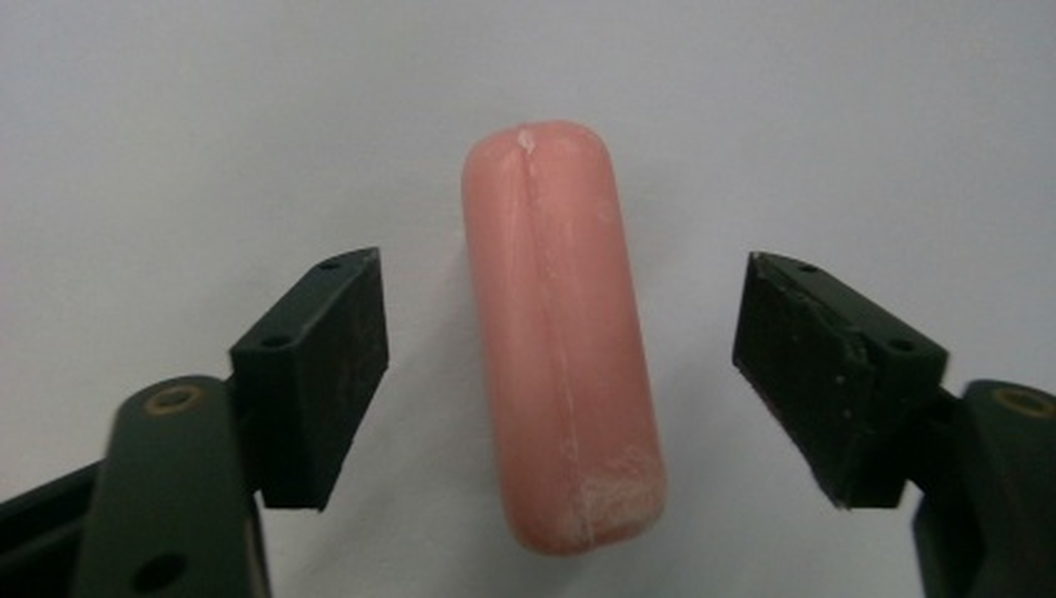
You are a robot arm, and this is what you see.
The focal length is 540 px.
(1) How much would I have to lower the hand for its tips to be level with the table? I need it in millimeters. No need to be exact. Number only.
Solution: 42
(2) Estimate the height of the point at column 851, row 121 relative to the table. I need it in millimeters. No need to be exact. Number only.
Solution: 0
